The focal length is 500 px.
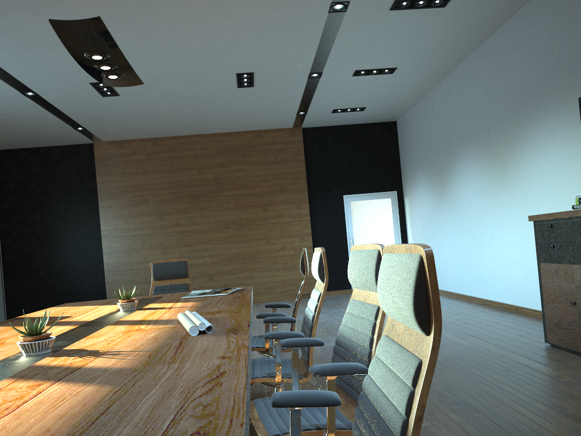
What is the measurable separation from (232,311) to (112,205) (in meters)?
8.49

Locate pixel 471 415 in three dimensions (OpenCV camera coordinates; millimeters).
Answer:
(1119, 1080, 3112)

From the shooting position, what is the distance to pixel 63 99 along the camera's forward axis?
7.72 metres

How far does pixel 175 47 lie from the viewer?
6188mm

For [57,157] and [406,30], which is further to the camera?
[57,157]

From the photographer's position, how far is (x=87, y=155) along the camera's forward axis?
35.0 feet

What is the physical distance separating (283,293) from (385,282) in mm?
9499

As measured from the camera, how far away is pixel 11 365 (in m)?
1.88

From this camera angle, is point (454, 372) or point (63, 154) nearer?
point (454, 372)

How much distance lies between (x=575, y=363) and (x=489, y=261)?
3.38 m

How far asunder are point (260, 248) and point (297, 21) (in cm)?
573

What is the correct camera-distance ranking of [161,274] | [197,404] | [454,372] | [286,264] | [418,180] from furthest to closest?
[286,264] → [418,180] → [161,274] → [454,372] → [197,404]

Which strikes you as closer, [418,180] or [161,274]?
[161,274]

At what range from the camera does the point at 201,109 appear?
896 centimetres

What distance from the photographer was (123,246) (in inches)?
417

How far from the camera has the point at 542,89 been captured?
5674 mm

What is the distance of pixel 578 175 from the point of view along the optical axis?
5.19 m

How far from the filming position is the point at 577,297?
422 cm

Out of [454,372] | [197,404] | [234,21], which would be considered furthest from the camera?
[234,21]

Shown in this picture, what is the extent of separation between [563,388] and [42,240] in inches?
397

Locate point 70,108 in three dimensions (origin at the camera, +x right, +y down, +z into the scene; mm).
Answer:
(-3589, -2166, 8184)

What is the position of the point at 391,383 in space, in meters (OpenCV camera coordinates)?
(0.25, 0.35, 1.25)

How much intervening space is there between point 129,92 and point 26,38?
2147mm
